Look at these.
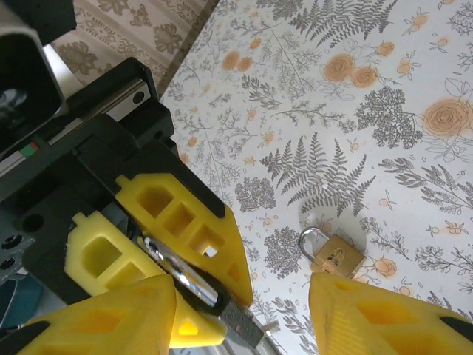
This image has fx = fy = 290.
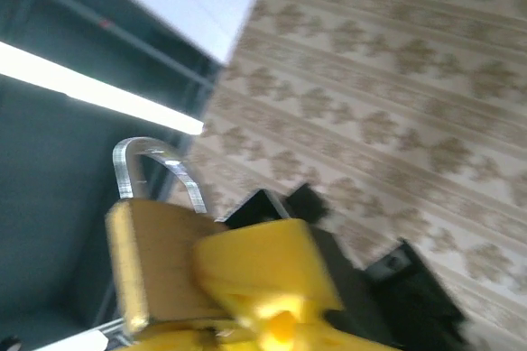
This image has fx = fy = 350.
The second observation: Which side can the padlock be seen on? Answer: left
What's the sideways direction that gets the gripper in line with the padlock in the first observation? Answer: right
